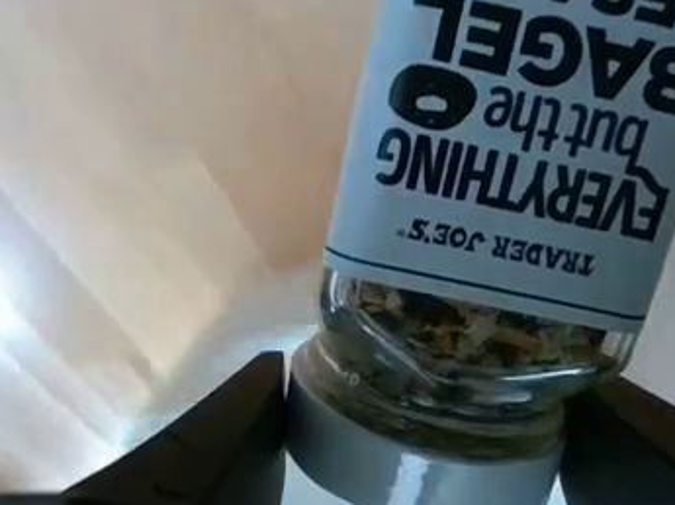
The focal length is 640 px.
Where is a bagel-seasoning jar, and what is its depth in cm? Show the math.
Pixel: (558, 36)
Edge pixels: (344, 163), (667, 240)
Size in the image = √((667 − 344)² + (240 − 163)²) = 332 px
Actual size ≈ 4.3 cm
Depth = focal length × actual size ÷ size in the image = 640 × 4.3 ÷ 332 = 8.3 cm
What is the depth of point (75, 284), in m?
0.289
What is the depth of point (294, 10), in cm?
19.1
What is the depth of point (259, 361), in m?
0.102
